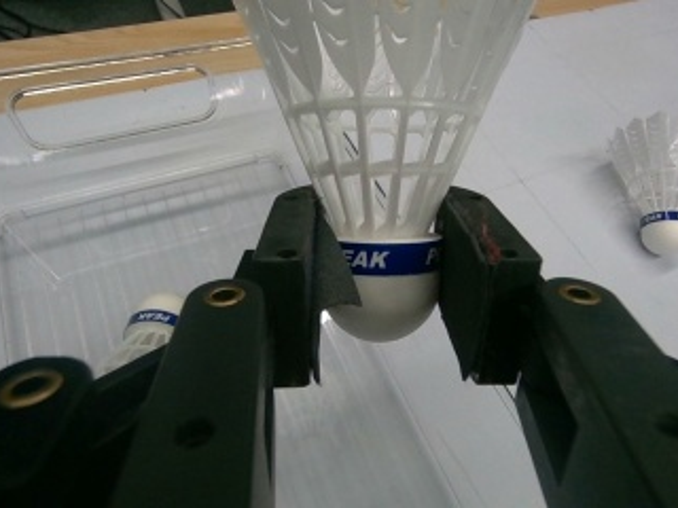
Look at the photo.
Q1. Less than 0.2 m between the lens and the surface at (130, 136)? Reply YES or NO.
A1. NO

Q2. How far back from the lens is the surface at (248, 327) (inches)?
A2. 2.7 in

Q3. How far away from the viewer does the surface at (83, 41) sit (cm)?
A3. 34.5 cm

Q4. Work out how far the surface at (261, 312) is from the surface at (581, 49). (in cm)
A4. 42.2 cm

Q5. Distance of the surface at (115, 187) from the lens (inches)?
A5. 10.0 in

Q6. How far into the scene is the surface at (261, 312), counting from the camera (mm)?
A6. 73 mm

